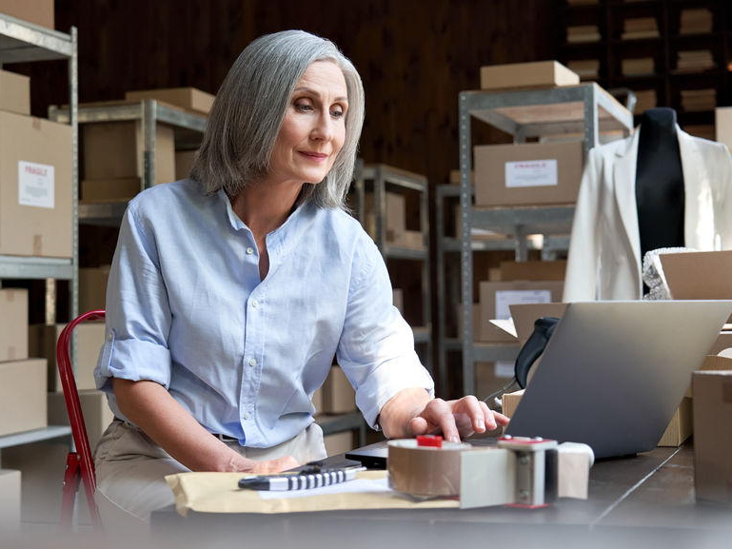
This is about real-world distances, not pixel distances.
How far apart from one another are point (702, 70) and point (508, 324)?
5.51 meters

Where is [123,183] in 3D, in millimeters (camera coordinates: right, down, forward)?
(-1000, -376, 4082)

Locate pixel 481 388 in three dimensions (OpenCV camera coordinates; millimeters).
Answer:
(453, 449, 3932)

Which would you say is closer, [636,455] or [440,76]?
[636,455]

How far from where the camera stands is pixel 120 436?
4.69 ft

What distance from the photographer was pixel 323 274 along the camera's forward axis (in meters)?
1.46

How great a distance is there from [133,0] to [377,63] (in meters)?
1.94

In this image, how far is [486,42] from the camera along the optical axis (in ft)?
22.9

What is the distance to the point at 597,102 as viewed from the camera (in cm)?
366

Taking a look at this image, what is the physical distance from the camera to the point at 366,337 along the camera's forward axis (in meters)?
1.49

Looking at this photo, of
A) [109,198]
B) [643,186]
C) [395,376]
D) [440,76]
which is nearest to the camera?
[395,376]

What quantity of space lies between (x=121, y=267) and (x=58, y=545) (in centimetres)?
114

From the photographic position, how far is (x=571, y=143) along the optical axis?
11.6 feet

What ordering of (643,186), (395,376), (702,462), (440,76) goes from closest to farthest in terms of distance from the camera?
(702,462)
(395,376)
(643,186)
(440,76)

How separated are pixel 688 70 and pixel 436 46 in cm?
171

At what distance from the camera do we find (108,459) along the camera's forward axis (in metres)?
1.42

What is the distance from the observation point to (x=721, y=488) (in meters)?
0.79

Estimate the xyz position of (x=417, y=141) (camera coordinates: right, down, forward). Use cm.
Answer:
(36, -94, 706)

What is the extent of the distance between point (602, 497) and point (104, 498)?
78cm

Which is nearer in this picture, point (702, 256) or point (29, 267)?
point (702, 256)

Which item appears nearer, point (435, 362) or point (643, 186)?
point (643, 186)

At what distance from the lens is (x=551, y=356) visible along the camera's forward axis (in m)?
0.91

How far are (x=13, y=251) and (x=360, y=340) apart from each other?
223 centimetres
